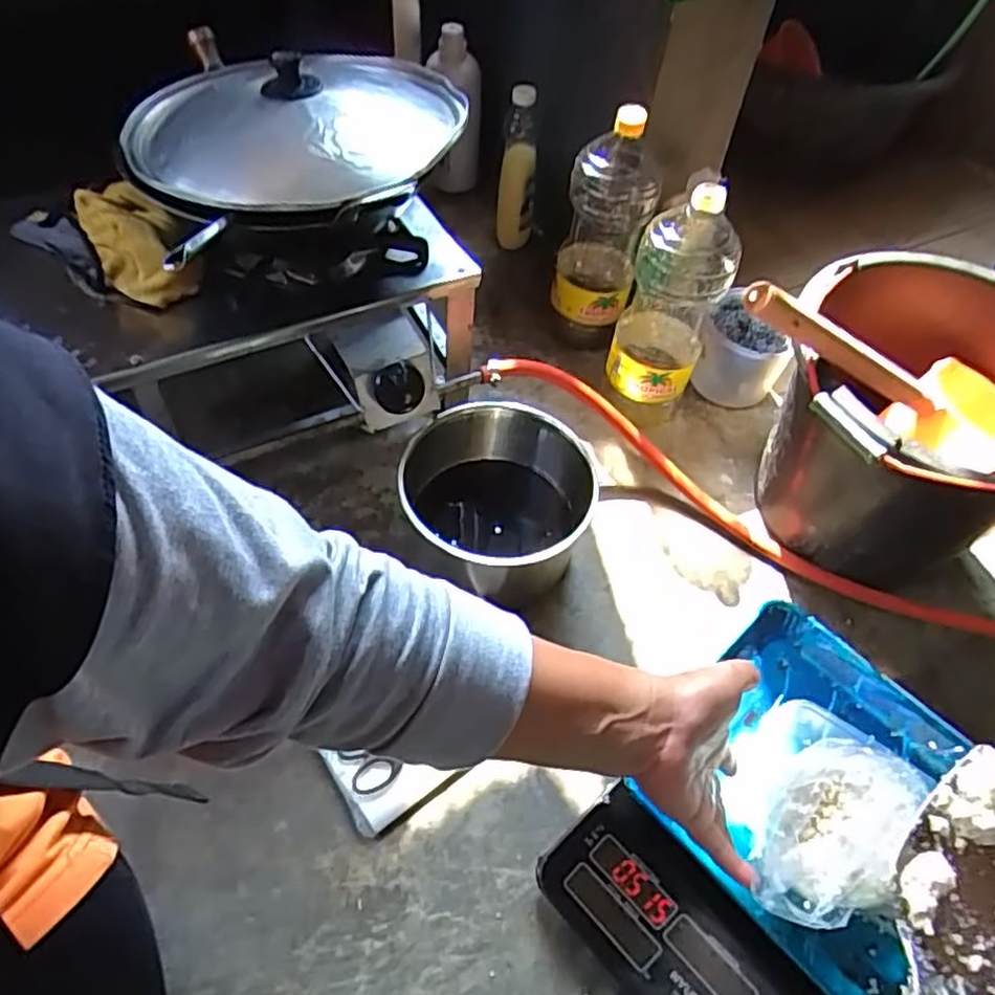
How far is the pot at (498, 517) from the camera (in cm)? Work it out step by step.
Edge pixels: (511, 401), (511, 609)
Actual size ≈ 22.0 cm
Size in the image = 609 − 401 = 208 px
Focal length ≈ 710 px
Depth = focal length × actual size ÷ size in the image = 710 × 22.0 ÷ 208 = 75.1 cm
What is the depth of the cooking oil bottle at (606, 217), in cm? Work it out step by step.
Edge pixels: (629, 103), (589, 330)
Actual size ≈ 28.1 cm
Size in the image = √((629 − 589)² + (330 − 103)²) = 230 px
Depth = focal length × actual size ÷ size in the image = 710 × 28.1 ÷ 230 = 86.7 cm
